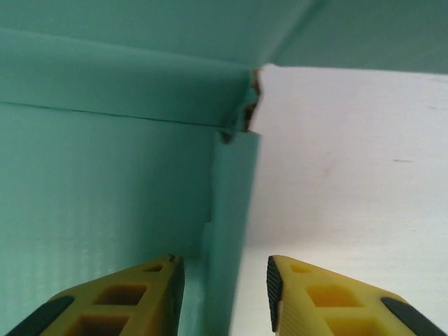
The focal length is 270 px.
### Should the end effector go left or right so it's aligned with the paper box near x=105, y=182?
Left.

